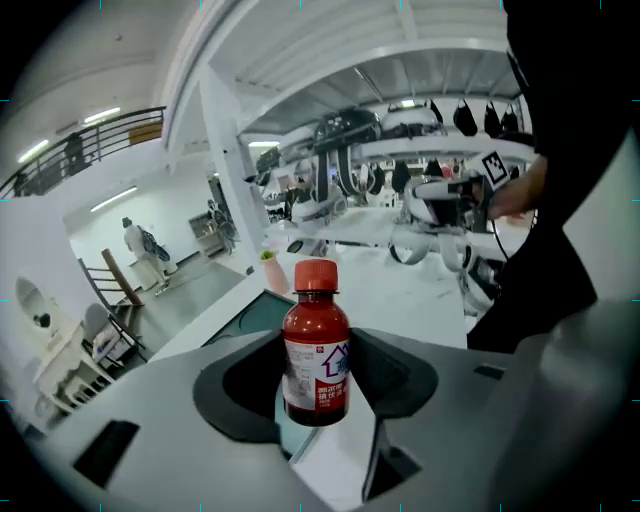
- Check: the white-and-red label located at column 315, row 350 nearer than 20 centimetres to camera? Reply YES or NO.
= YES.
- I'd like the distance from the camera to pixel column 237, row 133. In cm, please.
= 87.7
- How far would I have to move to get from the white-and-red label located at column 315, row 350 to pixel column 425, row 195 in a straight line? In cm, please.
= 29.5
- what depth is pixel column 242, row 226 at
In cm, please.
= 124.7
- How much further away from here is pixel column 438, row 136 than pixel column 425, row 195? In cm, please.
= 14.2
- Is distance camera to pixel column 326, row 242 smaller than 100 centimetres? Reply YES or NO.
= NO.
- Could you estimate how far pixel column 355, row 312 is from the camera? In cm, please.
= 34.7
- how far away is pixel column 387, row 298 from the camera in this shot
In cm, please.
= 35.8
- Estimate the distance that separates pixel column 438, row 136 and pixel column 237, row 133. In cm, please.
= 126.2
